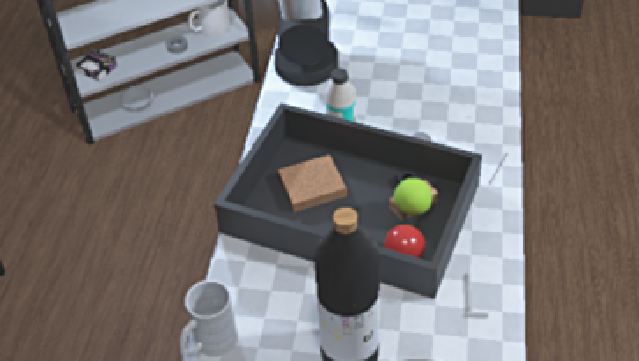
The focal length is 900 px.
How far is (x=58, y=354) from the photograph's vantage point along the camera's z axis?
2.145m

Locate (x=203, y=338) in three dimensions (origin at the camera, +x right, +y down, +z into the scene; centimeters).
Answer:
(-16.9, 23.0, 135.2)

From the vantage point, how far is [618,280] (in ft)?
7.237

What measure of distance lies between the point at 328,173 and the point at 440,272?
0.947ft

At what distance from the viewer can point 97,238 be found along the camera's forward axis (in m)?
2.372

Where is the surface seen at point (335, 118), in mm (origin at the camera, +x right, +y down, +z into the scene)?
(29, -110, 1611)

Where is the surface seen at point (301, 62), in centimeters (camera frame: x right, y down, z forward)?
(-3.4, -23.0, 174.8)

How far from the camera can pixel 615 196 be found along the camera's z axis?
238.7 cm

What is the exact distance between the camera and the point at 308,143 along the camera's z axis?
1.673m

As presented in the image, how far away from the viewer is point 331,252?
1170 millimetres

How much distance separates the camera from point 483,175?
1605 mm

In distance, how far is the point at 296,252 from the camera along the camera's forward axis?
1492 mm

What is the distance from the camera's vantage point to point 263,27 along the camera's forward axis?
9.658 feet
